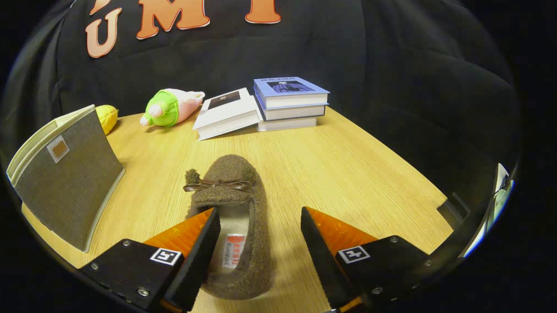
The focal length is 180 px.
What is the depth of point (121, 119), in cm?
68.7
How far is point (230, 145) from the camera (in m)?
0.387
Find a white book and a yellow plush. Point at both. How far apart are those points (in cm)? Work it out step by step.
White book: pixel (230, 112), depth ≈ 43.5 cm
Yellow plush: pixel (108, 114), depth ≈ 50.0 cm
Difference in the image plane ≈ 51.0 cm
Depth difference = 50.0 - 43.5 = 6.5 cm
Straight-line distance = sqrt(difference in the image plane^2 + depth difference^2) = sqrt(51.0^2 + 6.5^2) = 51.4 cm
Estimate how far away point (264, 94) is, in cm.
40.6
